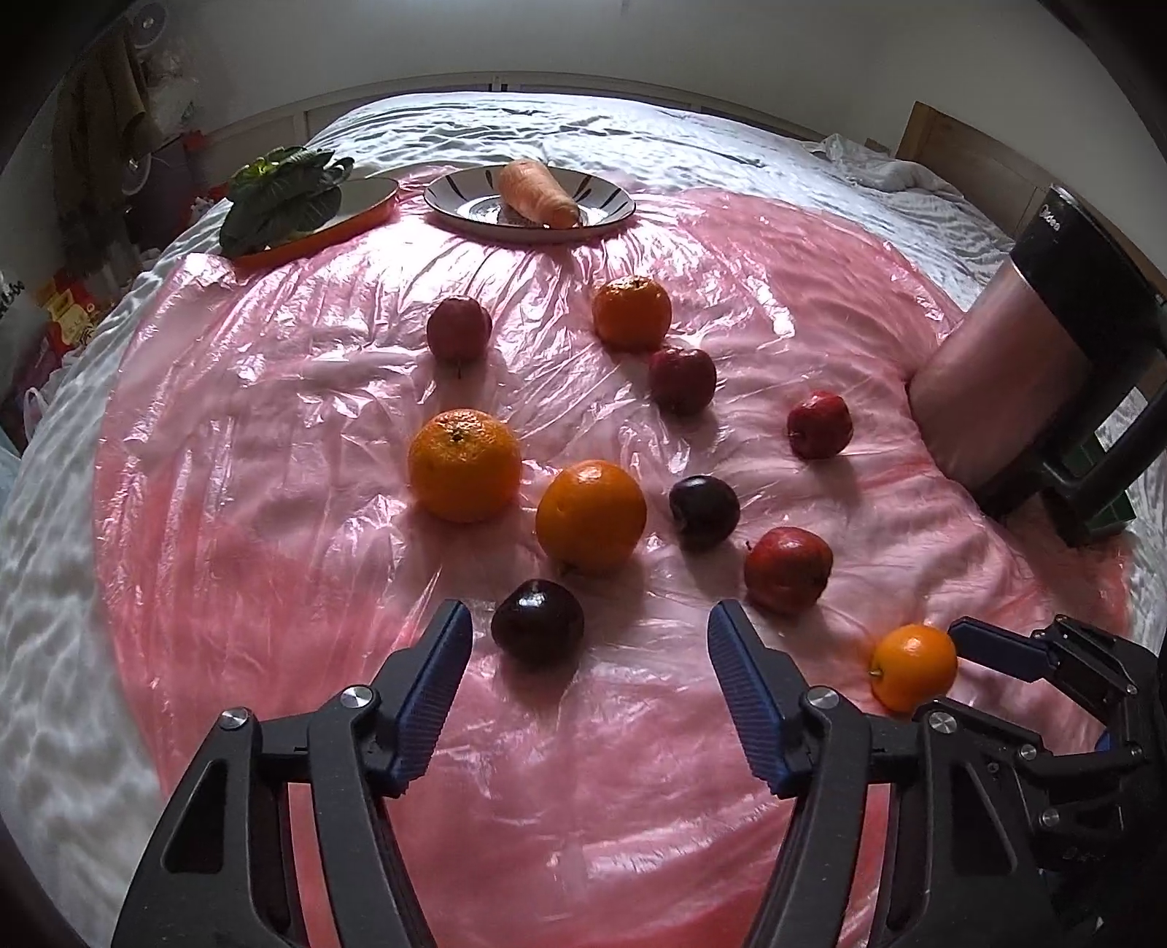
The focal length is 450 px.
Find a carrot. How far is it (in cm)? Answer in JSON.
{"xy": [537, 193], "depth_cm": 27.9}
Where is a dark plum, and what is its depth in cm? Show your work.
Pixel: (537, 619)
Endpoints: (511, 655), (572, 593)
Size in the image = sqrt((572 - 511)^2 + (655 - 593)^2) = 87 px
Actual size: about 2.7 cm
Distance from the camera = focal length * actual size / size in the image = 450 * 2.7 / 87 = 14.0 cm
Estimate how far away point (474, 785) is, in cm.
10.6
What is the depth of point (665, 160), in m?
0.490
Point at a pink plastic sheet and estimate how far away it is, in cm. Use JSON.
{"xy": [292, 453], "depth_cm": 15.9}
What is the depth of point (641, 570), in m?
0.164
